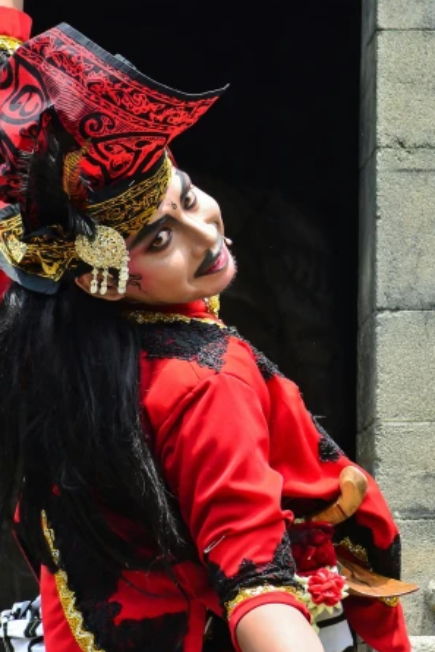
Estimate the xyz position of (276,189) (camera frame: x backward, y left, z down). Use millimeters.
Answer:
(-14936, -245, -570)

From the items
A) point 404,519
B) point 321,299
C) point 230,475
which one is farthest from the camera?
point 321,299

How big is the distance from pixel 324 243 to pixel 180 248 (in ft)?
28.9

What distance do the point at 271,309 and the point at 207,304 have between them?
27.1 feet

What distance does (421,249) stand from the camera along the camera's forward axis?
34.2ft

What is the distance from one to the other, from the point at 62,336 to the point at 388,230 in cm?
448

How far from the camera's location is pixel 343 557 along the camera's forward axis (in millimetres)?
6494

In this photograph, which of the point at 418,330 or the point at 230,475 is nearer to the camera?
the point at 230,475

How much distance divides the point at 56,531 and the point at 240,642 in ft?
2.71

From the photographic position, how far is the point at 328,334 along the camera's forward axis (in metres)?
14.8

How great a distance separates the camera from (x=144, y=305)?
6.26 metres

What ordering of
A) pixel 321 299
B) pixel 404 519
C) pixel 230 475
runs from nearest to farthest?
pixel 230 475 → pixel 404 519 → pixel 321 299

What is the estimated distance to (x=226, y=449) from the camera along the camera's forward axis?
5635 millimetres

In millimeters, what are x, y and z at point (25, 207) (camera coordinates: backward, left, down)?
(-5859, 315, -195)

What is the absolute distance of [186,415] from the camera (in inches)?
228

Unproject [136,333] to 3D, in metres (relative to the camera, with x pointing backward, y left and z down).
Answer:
(-6.10, 0.14, 0.01)

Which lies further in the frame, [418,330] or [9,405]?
[418,330]

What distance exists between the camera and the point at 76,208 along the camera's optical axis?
5.91 m

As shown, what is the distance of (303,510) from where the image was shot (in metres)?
6.21

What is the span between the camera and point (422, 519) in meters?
10.2

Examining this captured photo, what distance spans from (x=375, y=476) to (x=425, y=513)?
187 mm

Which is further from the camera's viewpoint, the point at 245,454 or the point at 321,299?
the point at 321,299

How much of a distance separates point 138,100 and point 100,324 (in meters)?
0.51
